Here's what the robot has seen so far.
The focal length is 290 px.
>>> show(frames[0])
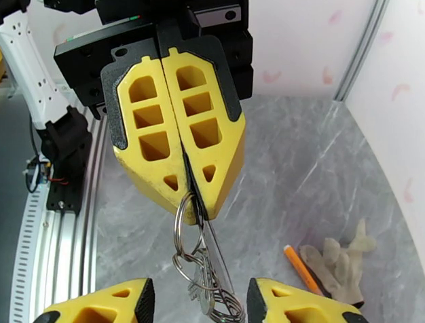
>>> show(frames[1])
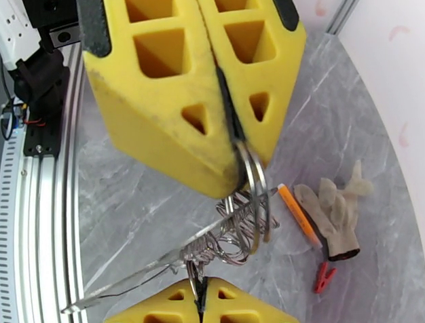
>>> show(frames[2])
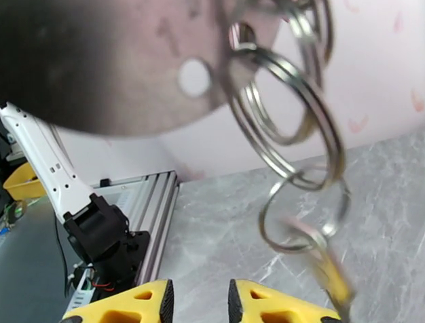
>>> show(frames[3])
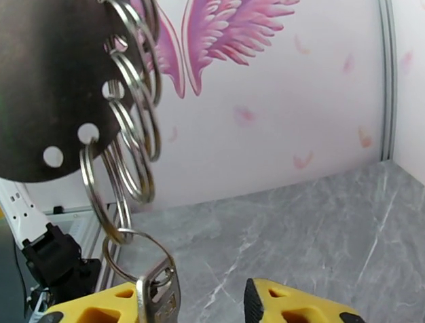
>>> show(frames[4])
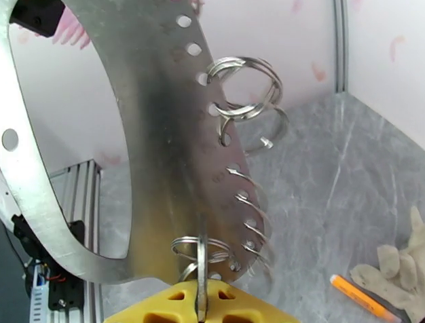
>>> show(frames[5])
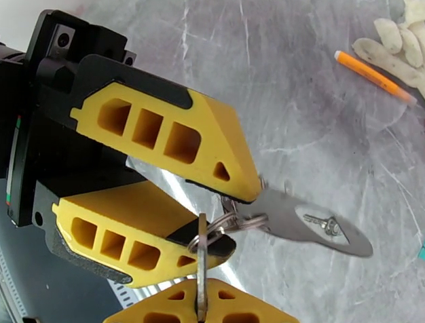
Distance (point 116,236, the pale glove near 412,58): 39.5 centimeters
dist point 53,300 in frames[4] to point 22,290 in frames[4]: 9.3 centimeters
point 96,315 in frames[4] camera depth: 36.7 centimeters
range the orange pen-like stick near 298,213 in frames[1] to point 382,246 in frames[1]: 22.7 centimeters
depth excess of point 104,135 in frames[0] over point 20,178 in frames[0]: 11.5 centimeters
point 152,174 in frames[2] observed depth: 71.0 centimeters
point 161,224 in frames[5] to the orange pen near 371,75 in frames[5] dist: 34.5 centimeters
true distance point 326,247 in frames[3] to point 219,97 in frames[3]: 38.6 centimeters
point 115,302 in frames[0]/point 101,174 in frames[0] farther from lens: Point 101,174 in frames[0]
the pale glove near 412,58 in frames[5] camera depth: 28.9 centimeters
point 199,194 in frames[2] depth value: 59.3 centimeters
